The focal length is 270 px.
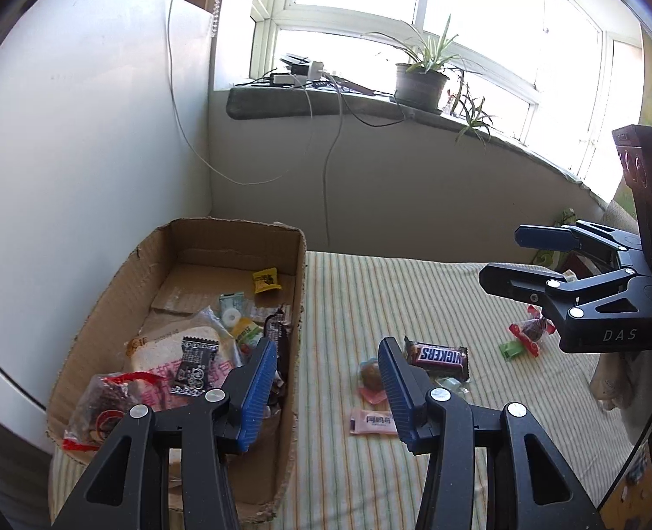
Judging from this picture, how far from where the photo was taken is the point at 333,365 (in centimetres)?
22.6

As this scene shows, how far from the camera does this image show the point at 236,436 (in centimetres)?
6.1

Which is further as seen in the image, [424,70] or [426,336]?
[424,70]

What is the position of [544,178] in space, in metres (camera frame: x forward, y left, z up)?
(0.632, -0.721, 0.295)

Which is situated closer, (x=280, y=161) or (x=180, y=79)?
(x=180, y=79)

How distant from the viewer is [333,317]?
268 millimetres

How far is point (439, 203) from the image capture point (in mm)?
677

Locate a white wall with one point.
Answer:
(94,160)

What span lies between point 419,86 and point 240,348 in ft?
2.178

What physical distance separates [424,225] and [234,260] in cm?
57.8

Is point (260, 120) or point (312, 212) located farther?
point (312, 212)

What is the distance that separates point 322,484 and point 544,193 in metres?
1.004

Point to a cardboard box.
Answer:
(292, 291)

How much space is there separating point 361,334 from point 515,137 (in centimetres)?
176.3

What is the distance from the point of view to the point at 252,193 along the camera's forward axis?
63.5 centimetres

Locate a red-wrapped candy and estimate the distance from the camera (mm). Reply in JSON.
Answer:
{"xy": [533, 330], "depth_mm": 248}

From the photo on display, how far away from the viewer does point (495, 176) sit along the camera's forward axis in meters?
0.633

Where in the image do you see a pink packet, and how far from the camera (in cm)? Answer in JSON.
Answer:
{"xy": [374, 421], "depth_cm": 18.3}

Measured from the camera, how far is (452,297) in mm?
315

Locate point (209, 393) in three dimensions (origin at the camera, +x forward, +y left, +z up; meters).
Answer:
(0.073, 0.038, -0.041)

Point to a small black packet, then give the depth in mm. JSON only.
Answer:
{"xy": [196, 365], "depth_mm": 155}

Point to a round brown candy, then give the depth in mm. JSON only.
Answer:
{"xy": [370, 373], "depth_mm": 208}

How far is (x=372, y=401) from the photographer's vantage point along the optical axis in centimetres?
19.8
